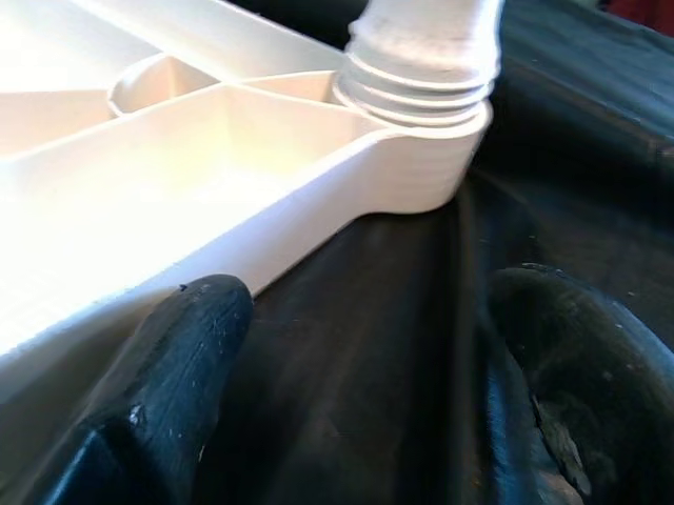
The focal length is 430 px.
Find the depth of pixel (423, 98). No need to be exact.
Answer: Around 0.14 m
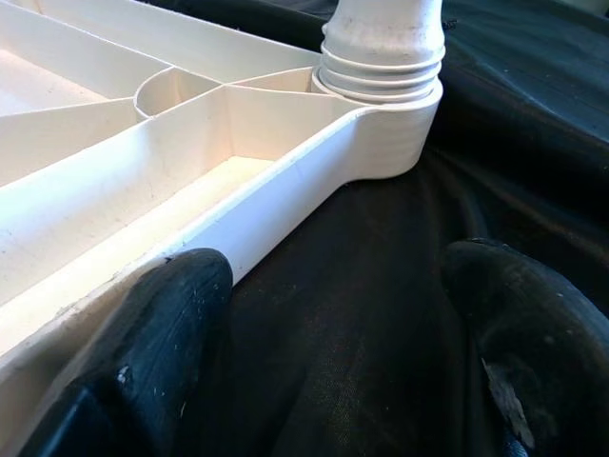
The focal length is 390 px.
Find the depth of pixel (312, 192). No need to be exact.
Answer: Around 0.13 m
